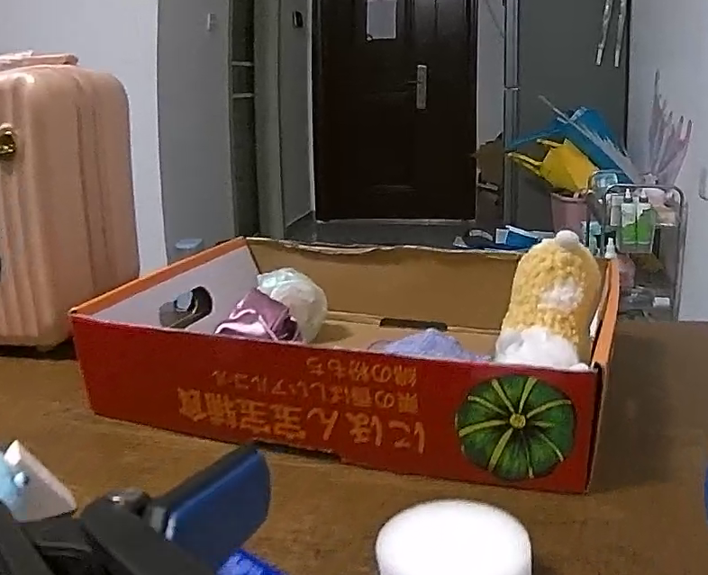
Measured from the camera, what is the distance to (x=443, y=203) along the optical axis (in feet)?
16.018

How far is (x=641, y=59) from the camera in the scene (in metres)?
2.440

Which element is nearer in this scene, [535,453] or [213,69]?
[535,453]

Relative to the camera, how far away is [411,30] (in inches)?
180.09

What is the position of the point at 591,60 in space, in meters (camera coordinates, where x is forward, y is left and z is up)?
(2.757, -1.032, 1.033)

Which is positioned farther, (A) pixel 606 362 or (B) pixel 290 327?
(B) pixel 290 327

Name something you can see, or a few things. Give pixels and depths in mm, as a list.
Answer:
- red cardboard box [345,414]: 348 mm

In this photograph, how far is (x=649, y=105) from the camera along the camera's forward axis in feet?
7.618

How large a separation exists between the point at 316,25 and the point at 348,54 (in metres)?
0.330

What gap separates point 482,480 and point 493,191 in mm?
4145

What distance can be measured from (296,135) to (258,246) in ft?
13.469

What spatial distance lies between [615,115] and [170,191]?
2032 mm

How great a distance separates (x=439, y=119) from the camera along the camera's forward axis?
185.62 inches

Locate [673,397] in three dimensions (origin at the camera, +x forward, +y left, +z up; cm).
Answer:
(40.8, -21.1, -7.4)

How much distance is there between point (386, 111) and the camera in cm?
477.0

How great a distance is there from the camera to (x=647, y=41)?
231.6 centimetres

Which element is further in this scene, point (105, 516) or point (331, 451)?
point (331, 451)

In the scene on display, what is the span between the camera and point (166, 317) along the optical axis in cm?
49.7
